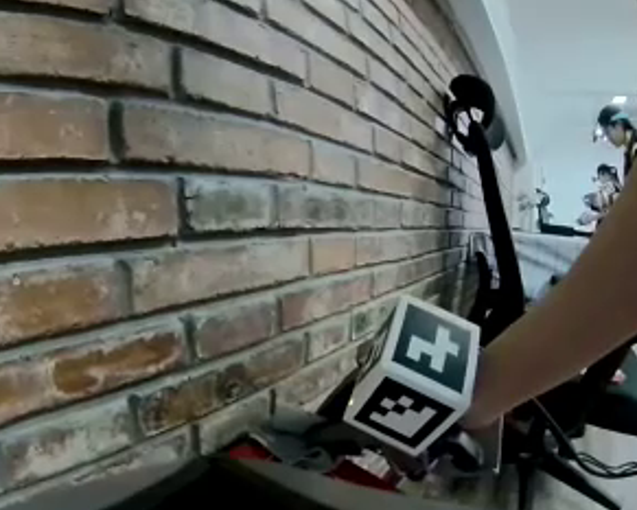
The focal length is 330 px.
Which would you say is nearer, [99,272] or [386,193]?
[99,272]

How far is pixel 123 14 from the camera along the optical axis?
0.20 metres

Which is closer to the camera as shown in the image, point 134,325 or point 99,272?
point 99,272

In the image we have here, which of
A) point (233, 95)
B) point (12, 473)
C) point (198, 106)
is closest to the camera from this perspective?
point (12, 473)

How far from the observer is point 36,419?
155mm

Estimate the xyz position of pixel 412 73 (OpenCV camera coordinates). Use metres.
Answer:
(0.220, -0.391, 0.721)

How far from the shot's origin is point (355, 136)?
1.645 ft

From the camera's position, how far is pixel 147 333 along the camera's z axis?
235 mm

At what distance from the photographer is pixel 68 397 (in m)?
0.18

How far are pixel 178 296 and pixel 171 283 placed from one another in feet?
0.04

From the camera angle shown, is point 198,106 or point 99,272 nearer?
point 99,272

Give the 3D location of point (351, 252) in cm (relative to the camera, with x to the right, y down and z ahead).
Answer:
(4.8, -0.3, 50.9)

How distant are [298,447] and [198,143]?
319 mm

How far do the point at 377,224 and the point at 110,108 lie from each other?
451 millimetres

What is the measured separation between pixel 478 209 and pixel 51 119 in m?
1.53

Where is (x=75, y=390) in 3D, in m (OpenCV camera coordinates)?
(-0.172, 0.099, 0.182)

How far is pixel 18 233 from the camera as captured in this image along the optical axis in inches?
5.92

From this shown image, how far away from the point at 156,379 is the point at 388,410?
0.613ft

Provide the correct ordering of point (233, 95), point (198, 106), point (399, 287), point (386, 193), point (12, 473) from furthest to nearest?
point (399, 287) → point (386, 193) → point (233, 95) → point (198, 106) → point (12, 473)

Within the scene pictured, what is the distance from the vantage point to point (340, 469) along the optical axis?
0.32 m

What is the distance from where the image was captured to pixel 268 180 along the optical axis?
34.7 centimetres

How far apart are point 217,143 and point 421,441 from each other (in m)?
0.29

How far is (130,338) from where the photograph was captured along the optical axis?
221mm
